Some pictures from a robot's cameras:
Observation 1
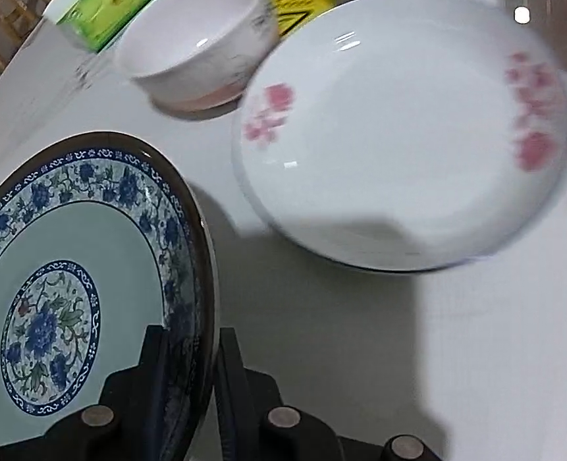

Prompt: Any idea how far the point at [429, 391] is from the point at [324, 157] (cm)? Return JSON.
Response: {"answer_cm": 12.7}

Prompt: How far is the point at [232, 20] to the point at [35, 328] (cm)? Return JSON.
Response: {"answer_cm": 24.6}

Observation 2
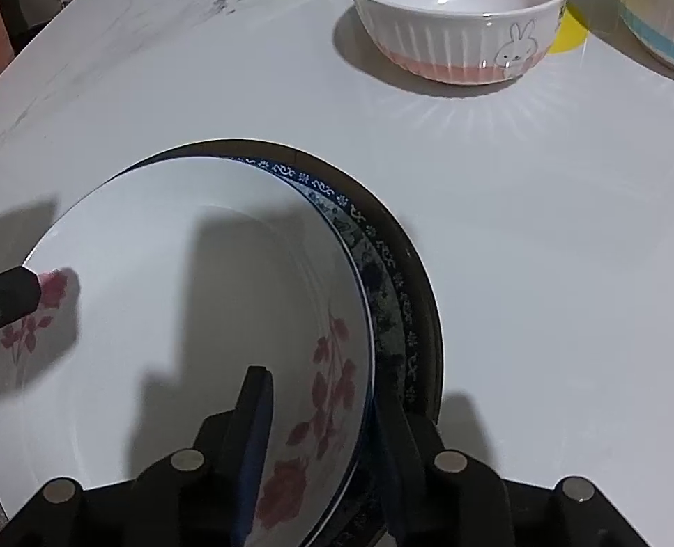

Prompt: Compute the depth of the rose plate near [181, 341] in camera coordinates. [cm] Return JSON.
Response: {"answer_cm": 16.0}

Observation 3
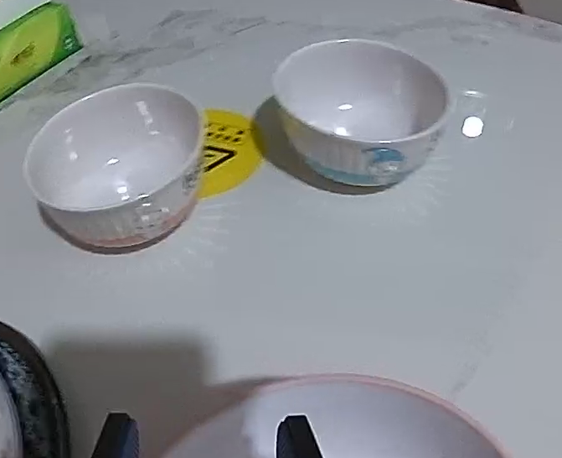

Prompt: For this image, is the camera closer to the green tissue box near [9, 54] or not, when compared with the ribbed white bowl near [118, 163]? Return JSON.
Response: {"answer": false}

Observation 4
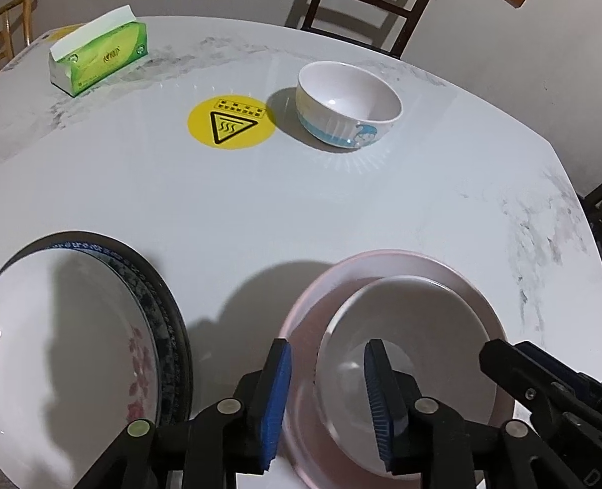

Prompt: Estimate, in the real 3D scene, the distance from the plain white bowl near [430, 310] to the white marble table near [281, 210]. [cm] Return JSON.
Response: {"answer_cm": 15.3}

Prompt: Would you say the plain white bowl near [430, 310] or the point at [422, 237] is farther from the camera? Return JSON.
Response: {"answer": "point at [422, 237]"}

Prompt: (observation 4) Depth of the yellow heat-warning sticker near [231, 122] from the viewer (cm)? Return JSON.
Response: {"answer_cm": 31.1}

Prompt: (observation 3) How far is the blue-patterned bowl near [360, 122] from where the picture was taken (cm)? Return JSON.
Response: {"answer_cm": 38.3}

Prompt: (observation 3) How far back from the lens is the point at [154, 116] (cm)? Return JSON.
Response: {"answer_cm": 33.5}

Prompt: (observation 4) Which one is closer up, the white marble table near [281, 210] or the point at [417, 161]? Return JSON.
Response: {"answer": "white marble table near [281, 210]"}

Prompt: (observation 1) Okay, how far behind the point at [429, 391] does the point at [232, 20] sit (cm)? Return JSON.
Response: {"answer_cm": 12.6}

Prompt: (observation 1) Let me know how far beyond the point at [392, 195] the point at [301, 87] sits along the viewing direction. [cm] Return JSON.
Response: {"answer_cm": 3.8}

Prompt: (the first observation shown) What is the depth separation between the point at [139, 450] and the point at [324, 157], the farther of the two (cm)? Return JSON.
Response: {"answer_cm": 14.2}

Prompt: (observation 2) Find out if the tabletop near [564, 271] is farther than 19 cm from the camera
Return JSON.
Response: {"answer": false}

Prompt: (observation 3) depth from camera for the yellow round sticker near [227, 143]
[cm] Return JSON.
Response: {"answer_cm": 37.9}

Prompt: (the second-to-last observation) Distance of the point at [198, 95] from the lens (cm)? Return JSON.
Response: {"answer_cm": 41.9}

